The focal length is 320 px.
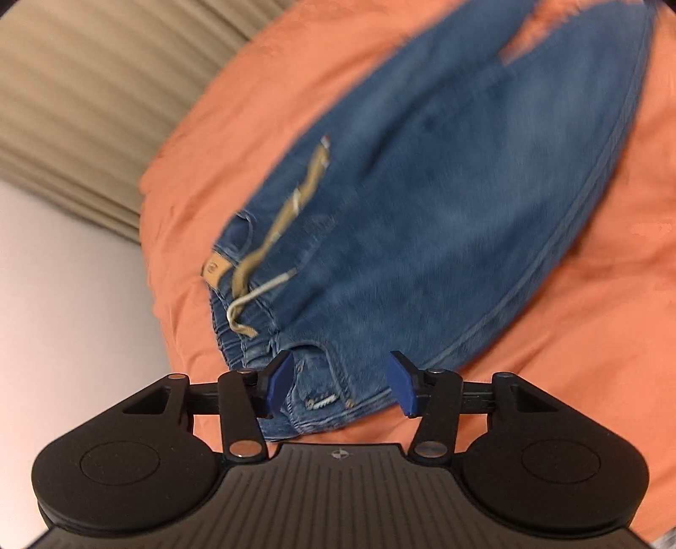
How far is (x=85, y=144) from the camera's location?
3.851 ft

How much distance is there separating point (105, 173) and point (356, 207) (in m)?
1.76

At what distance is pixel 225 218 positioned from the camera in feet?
1.72

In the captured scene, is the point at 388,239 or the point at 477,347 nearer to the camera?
the point at 477,347

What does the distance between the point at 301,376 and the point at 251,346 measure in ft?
0.30

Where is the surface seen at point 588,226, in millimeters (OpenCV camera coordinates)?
(217, -51, 212)

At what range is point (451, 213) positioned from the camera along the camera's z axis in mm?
296

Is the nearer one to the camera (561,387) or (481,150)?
(561,387)

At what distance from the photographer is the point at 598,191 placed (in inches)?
7.16

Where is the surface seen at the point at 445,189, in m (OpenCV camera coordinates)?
(0.108, -0.098, 0.306)

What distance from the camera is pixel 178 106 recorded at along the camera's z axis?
55.06 inches

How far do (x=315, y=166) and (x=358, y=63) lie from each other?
27.6 cm

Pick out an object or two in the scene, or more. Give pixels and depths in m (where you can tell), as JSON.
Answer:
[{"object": "white wall", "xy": [64, 296]}, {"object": "tan drawstring", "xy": [241, 275], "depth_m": 0.400}]

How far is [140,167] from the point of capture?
4.828 feet

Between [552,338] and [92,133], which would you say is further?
[92,133]

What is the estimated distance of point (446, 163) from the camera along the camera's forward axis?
12.47 inches

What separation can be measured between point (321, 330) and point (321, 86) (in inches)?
19.40

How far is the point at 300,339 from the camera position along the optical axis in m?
0.32
